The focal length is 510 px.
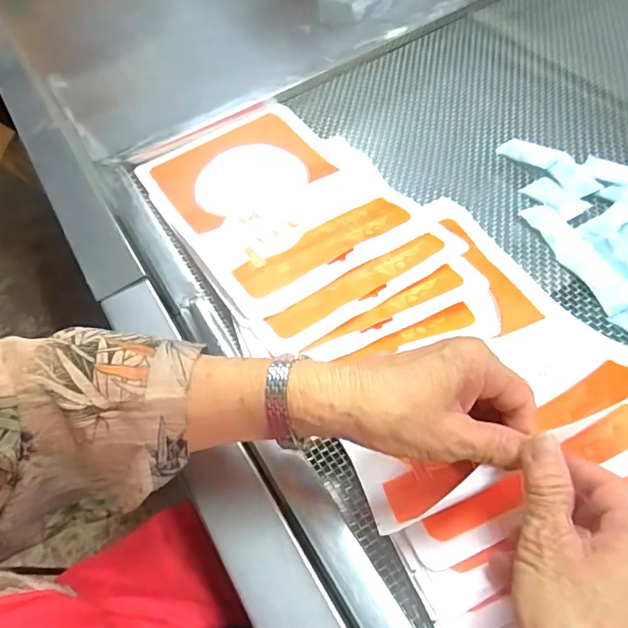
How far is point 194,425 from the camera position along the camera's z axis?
0.28 m

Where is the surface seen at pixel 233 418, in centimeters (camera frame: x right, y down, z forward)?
(-4.4, 5.8, 28.0)

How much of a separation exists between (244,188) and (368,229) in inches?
5.64

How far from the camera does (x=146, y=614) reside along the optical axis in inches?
14.00

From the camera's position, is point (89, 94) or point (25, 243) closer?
point (89, 94)

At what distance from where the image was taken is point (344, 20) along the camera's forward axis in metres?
0.84

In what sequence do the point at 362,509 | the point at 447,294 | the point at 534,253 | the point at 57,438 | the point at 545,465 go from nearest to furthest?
1. the point at 545,465
2. the point at 57,438
3. the point at 362,509
4. the point at 447,294
5. the point at 534,253

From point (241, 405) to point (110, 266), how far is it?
0.27 metres

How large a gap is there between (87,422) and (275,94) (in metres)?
0.48

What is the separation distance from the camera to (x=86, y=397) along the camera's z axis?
285 mm

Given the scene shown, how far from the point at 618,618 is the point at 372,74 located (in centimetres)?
65.2

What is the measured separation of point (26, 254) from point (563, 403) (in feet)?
5.68

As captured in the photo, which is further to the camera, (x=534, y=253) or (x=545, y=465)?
(x=534, y=253)

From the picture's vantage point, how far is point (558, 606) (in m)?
0.22

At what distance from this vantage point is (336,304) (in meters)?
0.41

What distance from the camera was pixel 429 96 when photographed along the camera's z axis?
0.74 m

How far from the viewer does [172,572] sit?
0.39 m

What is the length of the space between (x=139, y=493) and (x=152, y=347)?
0.09 m

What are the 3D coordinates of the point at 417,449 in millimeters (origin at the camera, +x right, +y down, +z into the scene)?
(54, 71, 267)

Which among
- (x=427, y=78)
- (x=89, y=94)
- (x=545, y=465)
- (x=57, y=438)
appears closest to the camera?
(x=545, y=465)

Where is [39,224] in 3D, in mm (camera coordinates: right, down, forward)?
(-894, -290, 1661)

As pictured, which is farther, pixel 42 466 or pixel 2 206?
pixel 2 206

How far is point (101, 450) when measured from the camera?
0.966 feet
